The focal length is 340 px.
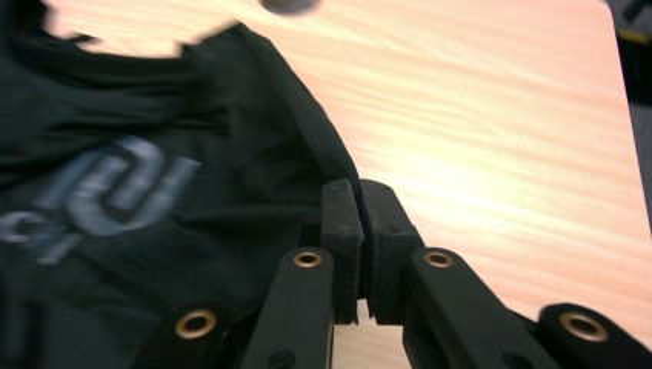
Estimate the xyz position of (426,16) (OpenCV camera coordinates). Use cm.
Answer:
(7.8, -13.0, 25.7)

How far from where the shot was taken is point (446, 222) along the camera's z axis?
181 millimetres

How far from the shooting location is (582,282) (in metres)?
0.168

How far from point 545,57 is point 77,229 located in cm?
31.9

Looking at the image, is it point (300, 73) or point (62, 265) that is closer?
point (62, 265)

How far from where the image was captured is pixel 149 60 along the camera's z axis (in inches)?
8.49

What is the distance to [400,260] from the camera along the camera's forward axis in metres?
0.078

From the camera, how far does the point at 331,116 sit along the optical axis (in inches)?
8.33

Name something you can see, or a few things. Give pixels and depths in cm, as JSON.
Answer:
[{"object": "black shirt", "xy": [191, 154], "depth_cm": 19.5}, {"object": "pale logo", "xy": [108, 191], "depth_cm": 18.4}]

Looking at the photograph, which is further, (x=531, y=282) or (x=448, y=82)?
(x=448, y=82)

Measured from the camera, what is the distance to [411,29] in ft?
0.819

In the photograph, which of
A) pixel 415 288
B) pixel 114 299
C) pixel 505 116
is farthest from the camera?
pixel 505 116

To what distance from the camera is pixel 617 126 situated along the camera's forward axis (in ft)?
0.701

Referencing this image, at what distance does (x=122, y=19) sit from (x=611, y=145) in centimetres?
34.6

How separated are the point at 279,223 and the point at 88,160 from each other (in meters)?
0.120

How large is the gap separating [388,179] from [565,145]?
4.56 inches

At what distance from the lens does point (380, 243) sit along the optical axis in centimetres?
7.8

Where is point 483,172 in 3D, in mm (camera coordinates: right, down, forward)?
(93, -7, 196)
